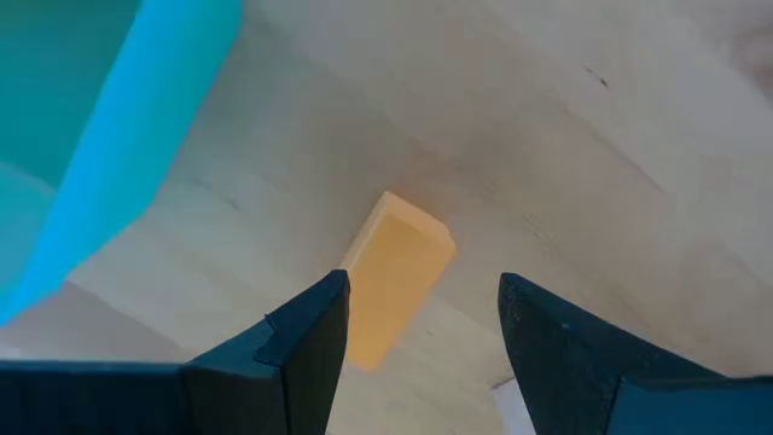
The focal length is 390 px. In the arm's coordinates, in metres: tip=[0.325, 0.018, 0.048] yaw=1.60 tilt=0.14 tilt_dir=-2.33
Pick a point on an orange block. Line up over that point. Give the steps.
Orange block: at (395, 273)
Where the gripper would land: (427, 252)
Gap right in the picture ≈ -0.011 m
Gap up in the picture ≈ -0.009 m
Picture right, in the arm's axes = (cos(yaw), sin(yaw)) = (cos(1.60), sin(1.60)) = (-0.029, 1.000)
Picture up, in the arm's axes = (-sin(yaw), cos(yaw)) = (-1.000, -0.029)
Move = gap right × picture right + gap up × picture up = -0.011 × (-0.029, 1.000) + (-0.009) × (-1.000, -0.029) = (0.009, -0.011) m
Goal = tip + move = (0.325, 0.018) + (0.009, -0.011) = (0.334, 0.007) m
Length of the move = √(0.009² + (-0.011)²) = 0.014 m
Lined up before the move (within 0.02 m)? 0.014 < 0.02, so yes
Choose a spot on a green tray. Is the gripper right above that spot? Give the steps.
Green tray: at (109, 145)
Where the gripper would land: (427, 252)
Gap right in the picture ≈ -0.085 m
Gap up in the picture ≈ 0.040 m
Picture right, in the arm's axes = (cos(yaw), sin(yaw)) = (cos(1.60), sin(1.60)) = (-0.029, 1.000)
Picture up, in the arm's axes = (-sin(yaw), cos(yaw)) = (-1.000, -0.029)
Move = gap right × picture right + gap up × picture up = -0.085 × (-0.029, 1.000) + 0.040 × (-1.000, -0.029) = (-0.038, -0.086) m
Goal = tip + move = (0.325, 0.018) + (-0.038, -0.086) = (0.287, -0.068) m
Length of the move = √((-0.038)² + (-0.086)²) = 0.094 m
Lined up (within 0.02 m)? 0.094 ≥ 0.02, so no
